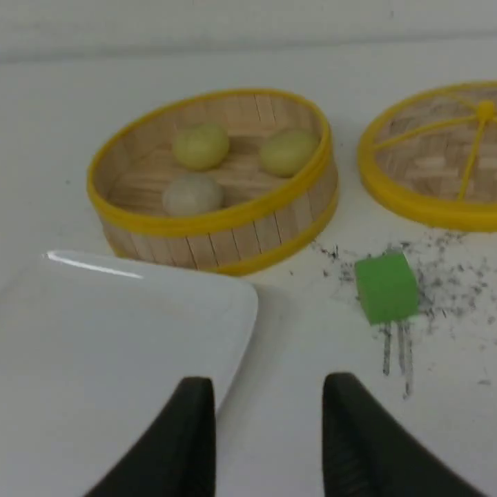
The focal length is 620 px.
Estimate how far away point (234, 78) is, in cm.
80.4
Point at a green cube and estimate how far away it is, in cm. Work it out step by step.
Position in the image: (385, 277)
Edge pixels: (381, 256), (393, 320)
Size in the image = sqrt((393 - 381)^2 + (320 - 256)^2) = 65 px
Actual size ≈ 4.6 cm
Depth = focal length * actual size / size in the image = 620 * 4.6 / 65 = 43.9 cm
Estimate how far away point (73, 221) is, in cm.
62.6
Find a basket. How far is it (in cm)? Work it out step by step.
Position in the image: (232, 240)
Edge pixels: (93, 205), (335, 165)
Size in the image = sqrt((335 - 93)^2 + (205 - 165)^2) = 245 px
Actual size ≈ 20.5 cm
Depth = focal length * actual size / size in the image = 620 * 20.5 / 245 = 51.9 cm
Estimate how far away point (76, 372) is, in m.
0.46
